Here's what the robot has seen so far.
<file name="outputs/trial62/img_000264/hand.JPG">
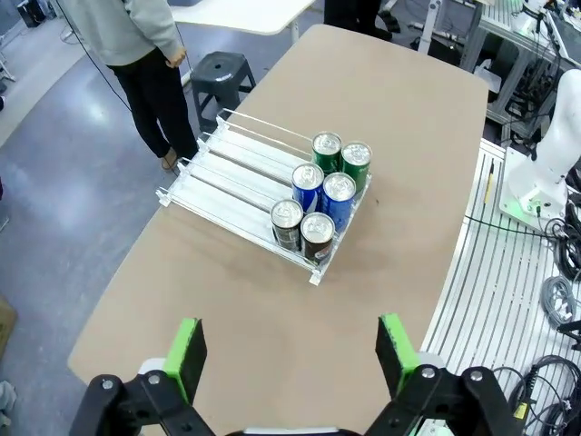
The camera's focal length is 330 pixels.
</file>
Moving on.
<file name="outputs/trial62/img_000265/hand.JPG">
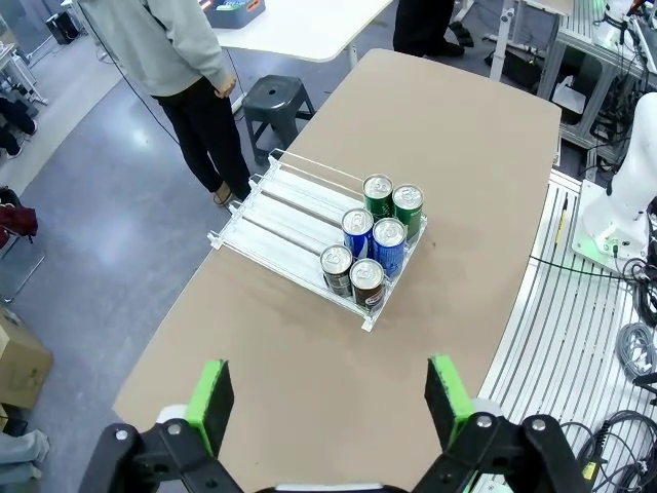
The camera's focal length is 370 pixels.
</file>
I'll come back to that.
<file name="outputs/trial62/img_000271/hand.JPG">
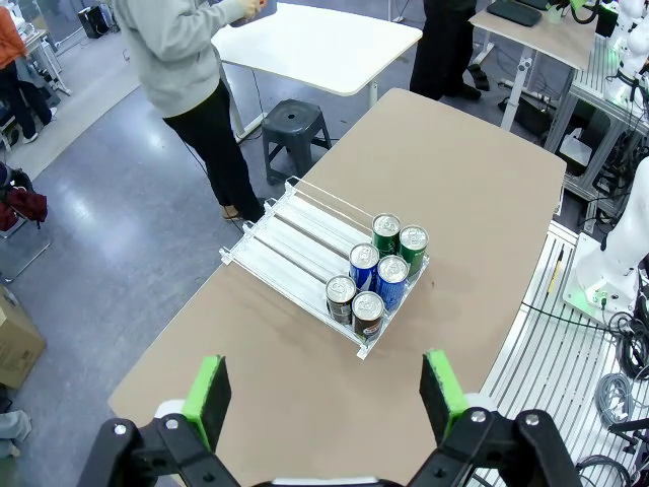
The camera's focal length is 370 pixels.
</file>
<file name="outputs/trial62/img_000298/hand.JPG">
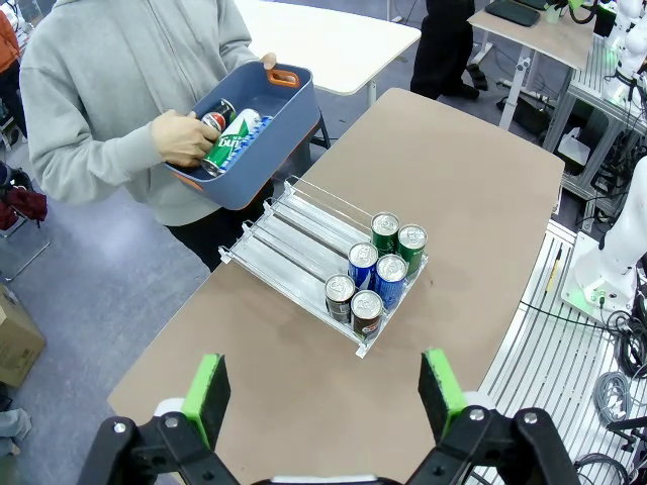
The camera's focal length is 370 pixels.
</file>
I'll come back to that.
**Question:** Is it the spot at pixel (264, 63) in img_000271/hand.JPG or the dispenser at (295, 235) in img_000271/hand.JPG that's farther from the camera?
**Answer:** The spot at pixel (264, 63) in img_000271/hand.JPG

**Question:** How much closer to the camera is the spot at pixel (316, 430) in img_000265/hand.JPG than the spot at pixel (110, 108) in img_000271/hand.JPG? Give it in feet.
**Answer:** 7.3ft

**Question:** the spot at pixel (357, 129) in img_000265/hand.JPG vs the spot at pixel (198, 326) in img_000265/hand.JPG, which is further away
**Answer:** The spot at pixel (357, 129) in img_000265/hand.JPG

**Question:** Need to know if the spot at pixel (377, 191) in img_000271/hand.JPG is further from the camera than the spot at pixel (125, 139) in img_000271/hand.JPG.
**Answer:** No

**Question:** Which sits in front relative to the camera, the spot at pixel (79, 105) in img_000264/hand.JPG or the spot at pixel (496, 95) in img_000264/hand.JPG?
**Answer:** The spot at pixel (496, 95) in img_000264/hand.JPG

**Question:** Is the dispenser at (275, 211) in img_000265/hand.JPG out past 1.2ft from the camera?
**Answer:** Yes

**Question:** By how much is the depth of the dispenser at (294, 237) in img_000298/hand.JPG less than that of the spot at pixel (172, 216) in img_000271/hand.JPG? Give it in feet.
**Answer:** 4.0ft

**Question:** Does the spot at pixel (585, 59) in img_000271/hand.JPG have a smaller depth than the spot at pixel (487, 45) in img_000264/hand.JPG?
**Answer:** Yes

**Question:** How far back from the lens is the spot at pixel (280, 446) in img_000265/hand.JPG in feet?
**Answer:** 1.9ft

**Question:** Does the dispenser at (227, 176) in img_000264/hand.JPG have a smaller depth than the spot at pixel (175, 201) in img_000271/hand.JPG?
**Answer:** Yes

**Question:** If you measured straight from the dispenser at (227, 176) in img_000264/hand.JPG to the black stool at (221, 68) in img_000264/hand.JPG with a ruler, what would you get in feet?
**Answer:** 3.8ft

